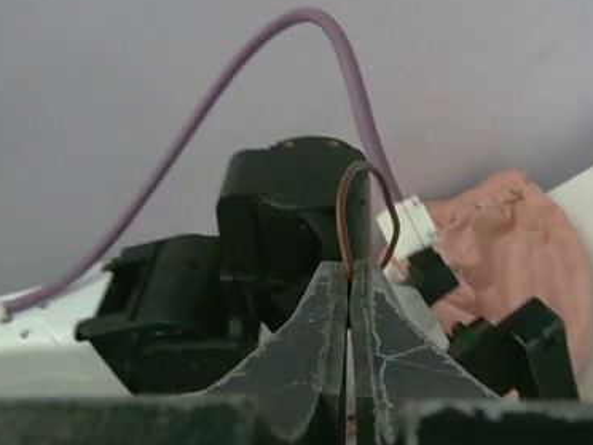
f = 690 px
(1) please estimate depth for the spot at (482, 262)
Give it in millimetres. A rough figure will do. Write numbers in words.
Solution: seven hundred six millimetres
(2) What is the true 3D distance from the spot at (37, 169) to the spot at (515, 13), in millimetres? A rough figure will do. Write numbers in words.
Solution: five hundred eleven millimetres
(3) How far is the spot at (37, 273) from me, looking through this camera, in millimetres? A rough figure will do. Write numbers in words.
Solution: seven hundred forty-three millimetres
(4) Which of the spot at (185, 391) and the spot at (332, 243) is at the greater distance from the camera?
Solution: the spot at (185, 391)
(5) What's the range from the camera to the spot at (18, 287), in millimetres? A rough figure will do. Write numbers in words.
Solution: seven hundred forty-seven millimetres
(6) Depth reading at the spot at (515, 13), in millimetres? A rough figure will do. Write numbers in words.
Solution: seven hundred seven millimetres
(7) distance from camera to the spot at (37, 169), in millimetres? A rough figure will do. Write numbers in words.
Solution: six hundred eighty-four millimetres
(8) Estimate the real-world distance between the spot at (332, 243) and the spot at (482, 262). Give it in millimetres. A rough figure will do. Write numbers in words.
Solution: four hundred forty-five millimetres
